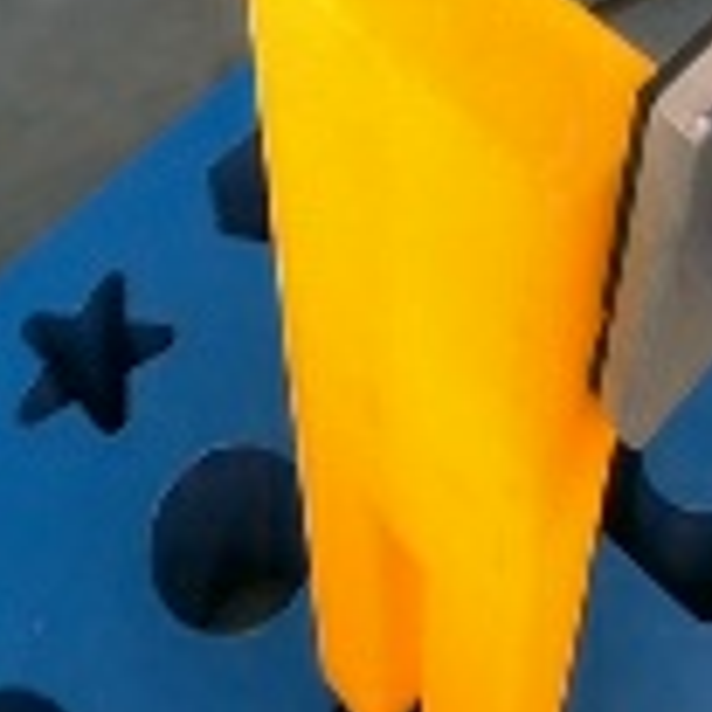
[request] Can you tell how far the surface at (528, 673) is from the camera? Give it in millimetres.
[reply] About 171 millimetres.
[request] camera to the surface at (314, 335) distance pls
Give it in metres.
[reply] About 0.166 metres.
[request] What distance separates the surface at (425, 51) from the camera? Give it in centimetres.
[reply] About 12.3 centimetres.
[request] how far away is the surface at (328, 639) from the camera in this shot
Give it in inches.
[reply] About 8.9 inches.
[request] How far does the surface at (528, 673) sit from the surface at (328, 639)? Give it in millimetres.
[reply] About 64 millimetres.
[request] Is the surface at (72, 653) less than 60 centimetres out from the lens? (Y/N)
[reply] Y.
